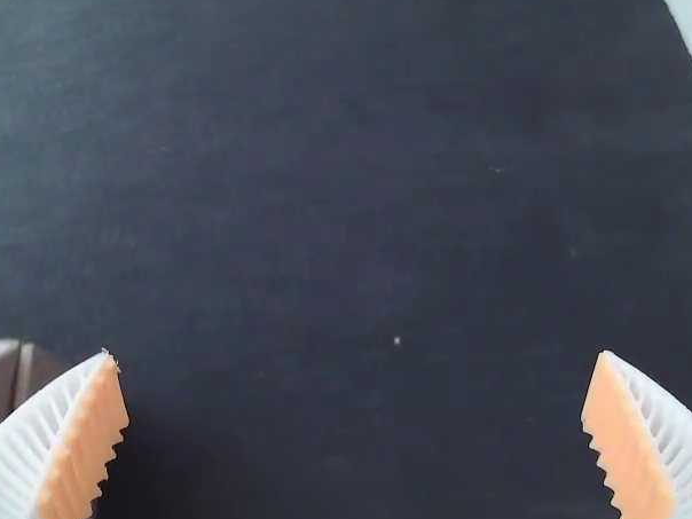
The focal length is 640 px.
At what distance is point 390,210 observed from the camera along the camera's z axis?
368 millimetres

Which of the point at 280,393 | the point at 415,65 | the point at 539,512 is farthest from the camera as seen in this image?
the point at 415,65

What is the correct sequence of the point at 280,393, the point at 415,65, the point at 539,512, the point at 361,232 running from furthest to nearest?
1. the point at 415,65
2. the point at 361,232
3. the point at 280,393
4. the point at 539,512

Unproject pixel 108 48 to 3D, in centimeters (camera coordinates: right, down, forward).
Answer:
(-19.1, -17.1, 44.7)

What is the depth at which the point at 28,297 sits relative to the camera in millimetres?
353

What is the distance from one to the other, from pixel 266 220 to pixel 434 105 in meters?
0.14

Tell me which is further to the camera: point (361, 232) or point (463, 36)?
point (463, 36)

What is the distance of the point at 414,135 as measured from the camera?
0.39m

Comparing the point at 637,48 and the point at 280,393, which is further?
the point at 637,48

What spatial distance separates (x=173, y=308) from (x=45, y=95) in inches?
8.96

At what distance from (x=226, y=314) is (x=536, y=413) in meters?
0.18

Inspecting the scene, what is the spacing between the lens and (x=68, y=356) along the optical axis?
335 millimetres

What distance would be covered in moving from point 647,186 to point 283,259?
0.785ft

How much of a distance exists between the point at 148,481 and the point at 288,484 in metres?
0.08

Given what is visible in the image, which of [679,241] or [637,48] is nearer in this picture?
[679,241]

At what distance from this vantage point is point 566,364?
1.053 ft

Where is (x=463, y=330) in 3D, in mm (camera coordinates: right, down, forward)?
(63, 38, 333)

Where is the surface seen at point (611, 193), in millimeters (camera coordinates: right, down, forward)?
(168, -43, 368)

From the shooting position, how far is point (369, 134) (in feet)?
1.29

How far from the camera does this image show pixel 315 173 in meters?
0.38

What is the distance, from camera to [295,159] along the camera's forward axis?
38.6cm

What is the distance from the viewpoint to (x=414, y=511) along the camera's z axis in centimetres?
29.2

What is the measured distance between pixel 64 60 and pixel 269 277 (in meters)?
0.28
